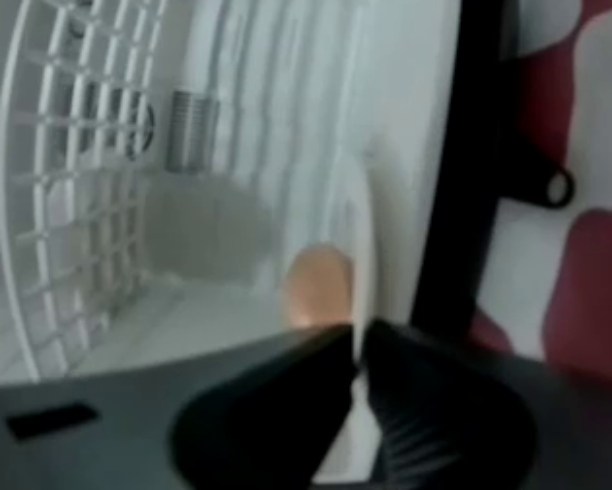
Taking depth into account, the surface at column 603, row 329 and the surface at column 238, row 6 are 373 mm apart.
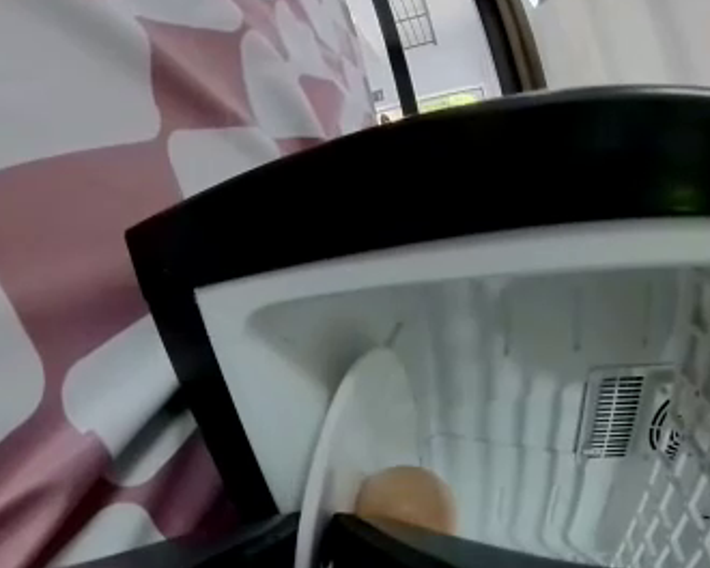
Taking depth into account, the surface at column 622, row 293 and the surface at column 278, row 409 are 262 mm apart.
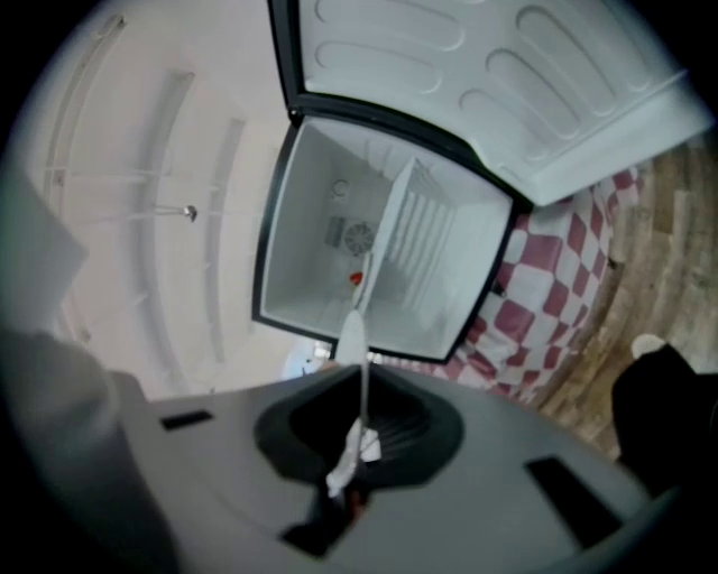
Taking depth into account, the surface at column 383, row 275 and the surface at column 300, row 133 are 398 mm apart.
